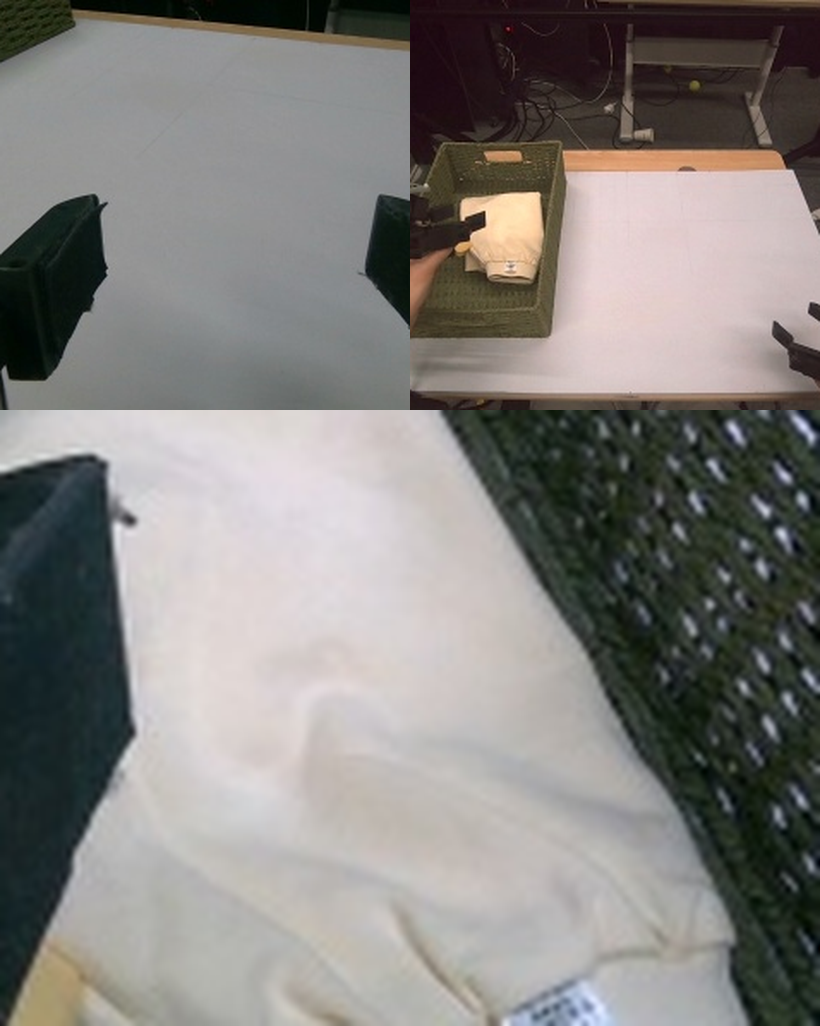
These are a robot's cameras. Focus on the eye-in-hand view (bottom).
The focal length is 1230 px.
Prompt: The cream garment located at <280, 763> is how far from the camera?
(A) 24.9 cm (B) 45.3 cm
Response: (A)

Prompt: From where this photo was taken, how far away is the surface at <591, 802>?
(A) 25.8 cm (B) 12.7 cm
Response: (A)

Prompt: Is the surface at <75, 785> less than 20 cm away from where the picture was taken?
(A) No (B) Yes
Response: (B)

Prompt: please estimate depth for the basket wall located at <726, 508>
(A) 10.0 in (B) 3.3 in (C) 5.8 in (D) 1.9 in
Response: (A)

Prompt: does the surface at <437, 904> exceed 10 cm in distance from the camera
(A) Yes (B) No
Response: (A)

